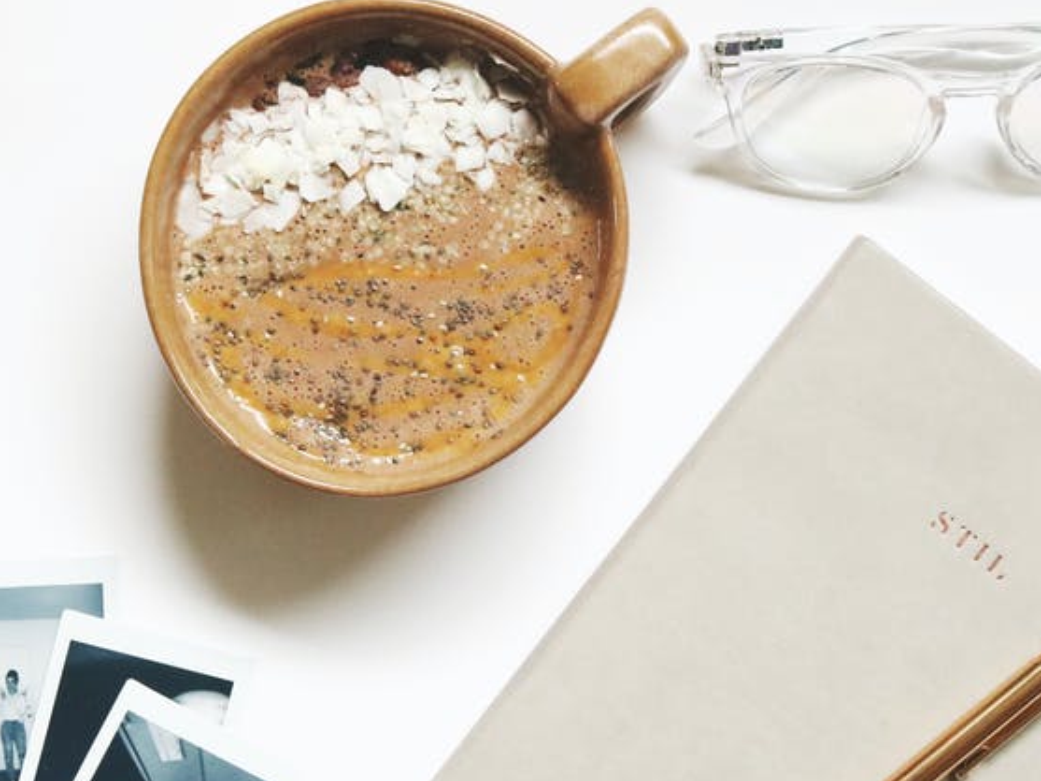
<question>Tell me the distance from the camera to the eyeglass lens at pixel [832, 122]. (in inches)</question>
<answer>approx. 19.1 in</answer>
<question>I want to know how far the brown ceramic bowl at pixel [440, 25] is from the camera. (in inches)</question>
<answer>approx. 17.4 in</answer>
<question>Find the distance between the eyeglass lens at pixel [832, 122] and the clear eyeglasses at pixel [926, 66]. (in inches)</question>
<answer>approx. 1.3 in</answer>
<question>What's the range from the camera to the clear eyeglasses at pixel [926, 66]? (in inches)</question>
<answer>approx. 19.4 in</answer>
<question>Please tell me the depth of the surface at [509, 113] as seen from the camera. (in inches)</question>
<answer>approx. 17.9 in</answer>
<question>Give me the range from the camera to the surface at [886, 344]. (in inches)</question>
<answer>approx. 18.6 in</answer>
